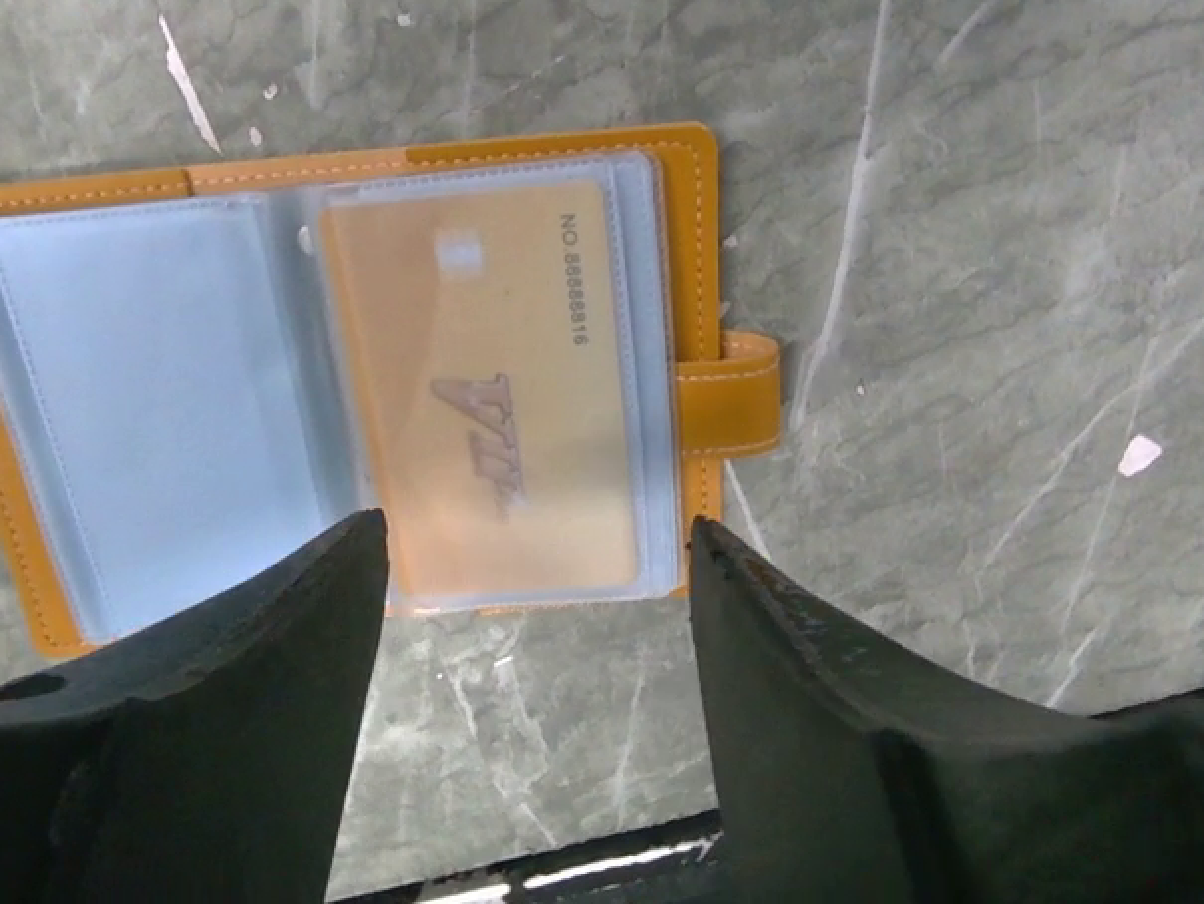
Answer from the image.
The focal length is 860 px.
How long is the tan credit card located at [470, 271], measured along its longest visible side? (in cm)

about 8.6 cm

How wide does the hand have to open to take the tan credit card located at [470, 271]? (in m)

about 0.054 m

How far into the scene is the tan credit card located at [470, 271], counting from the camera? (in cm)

about 16.3 cm

